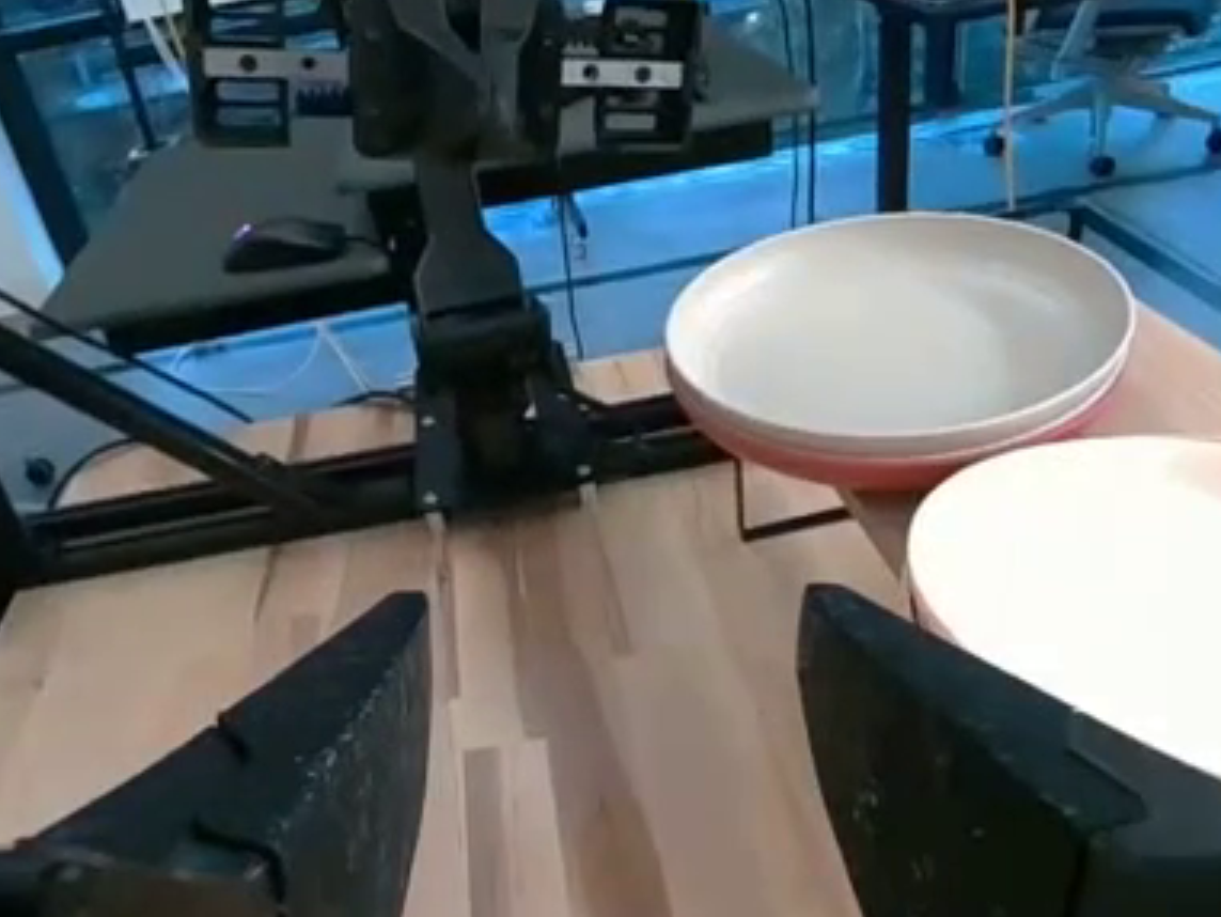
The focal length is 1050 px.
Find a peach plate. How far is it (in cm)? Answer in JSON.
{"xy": [908, 335], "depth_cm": 48.9}
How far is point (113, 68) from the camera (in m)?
3.22
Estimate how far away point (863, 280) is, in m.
0.52
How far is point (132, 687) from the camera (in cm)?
63.3
